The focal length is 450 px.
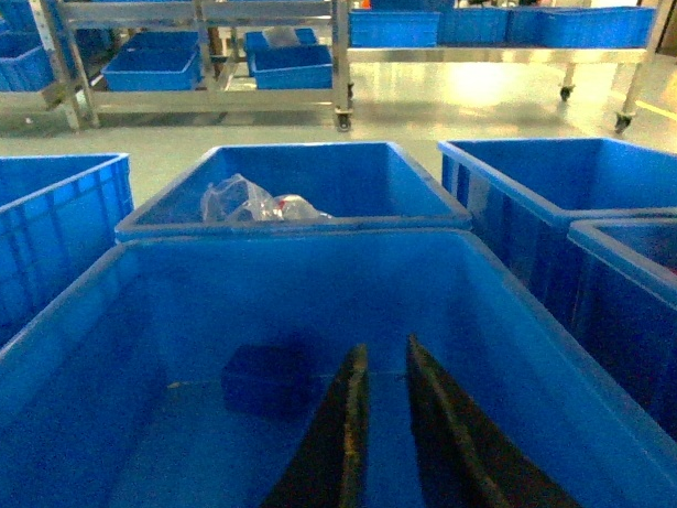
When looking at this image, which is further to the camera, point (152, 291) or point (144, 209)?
point (144, 209)

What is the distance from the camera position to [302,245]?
40.8cm

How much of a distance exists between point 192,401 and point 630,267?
398 mm

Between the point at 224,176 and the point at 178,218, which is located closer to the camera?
the point at 178,218

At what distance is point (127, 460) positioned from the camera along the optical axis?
14.30 inches

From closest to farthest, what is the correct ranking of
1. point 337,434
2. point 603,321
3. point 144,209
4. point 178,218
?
point 337,434 < point 603,321 < point 144,209 < point 178,218

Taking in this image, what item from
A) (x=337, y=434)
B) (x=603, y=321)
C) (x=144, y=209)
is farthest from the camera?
(x=144, y=209)

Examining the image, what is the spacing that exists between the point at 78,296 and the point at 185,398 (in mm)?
167

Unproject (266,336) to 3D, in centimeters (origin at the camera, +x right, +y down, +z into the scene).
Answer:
(-7.0, 8.1, 43.7)

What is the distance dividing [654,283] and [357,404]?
31.6 centimetres

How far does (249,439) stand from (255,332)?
99 mm

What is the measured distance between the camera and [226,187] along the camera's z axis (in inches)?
26.36

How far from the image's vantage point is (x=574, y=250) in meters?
0.424

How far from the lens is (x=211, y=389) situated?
1.451ft

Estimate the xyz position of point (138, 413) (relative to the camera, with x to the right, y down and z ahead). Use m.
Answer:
(-0.175, 0.140, 0.385)

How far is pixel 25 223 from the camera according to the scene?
545mm

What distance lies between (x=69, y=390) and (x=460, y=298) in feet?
1.012

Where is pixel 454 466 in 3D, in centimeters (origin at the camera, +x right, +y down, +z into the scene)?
(1.8, 3.3, 6.8)

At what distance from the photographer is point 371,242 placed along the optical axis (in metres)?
0.410

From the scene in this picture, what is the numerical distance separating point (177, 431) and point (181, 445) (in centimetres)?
1.8

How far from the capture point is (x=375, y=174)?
0.862 meters

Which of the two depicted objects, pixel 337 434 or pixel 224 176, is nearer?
pixel 337 434

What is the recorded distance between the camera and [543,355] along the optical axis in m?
0.251
